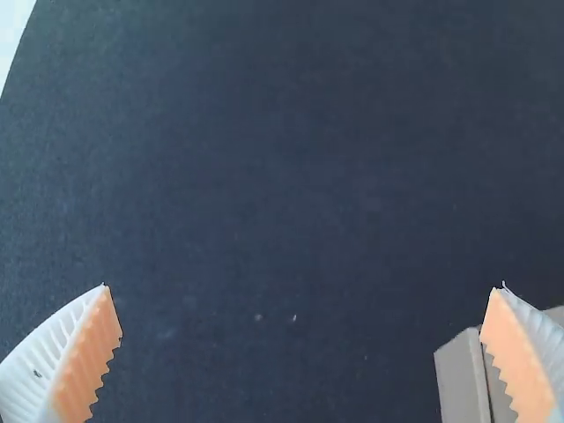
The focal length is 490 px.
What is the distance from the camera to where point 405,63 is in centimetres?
43.3

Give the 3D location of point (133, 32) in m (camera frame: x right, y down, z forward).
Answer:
(-0.187, -0.207, 0.467)

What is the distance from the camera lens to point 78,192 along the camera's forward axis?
1.270 ft

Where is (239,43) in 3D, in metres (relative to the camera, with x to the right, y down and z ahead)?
(-0.064, -0.174, 0.449)

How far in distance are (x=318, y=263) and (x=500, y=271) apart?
142 millimetres

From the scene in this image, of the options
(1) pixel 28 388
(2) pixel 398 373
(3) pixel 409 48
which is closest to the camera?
(1) pixel 28 388

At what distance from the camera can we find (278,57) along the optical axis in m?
0.439

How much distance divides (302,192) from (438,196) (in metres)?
0.108

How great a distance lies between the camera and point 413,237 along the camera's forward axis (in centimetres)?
36.2

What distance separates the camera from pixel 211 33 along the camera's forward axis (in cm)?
45.7

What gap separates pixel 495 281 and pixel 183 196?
25.5 centimetres

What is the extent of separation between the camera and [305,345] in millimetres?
331

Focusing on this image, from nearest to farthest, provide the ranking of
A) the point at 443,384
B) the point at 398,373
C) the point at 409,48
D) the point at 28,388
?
the point at 28,388 < the point at 443,384 < the point at 398,373 < the point at 409,48

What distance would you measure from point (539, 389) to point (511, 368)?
0.017m

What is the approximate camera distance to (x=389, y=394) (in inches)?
12.39

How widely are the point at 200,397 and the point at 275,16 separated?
1.212 ft

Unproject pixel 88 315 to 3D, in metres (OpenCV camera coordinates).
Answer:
(-0.055, 0.024, 0.112)

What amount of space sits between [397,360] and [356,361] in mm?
29

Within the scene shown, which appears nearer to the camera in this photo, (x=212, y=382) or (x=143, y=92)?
(x=212, y=382)

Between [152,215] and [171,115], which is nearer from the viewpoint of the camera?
[152,215]

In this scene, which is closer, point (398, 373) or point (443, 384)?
point (443, 384)

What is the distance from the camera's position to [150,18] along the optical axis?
475 millimetres

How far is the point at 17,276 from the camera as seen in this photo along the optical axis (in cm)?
35.6
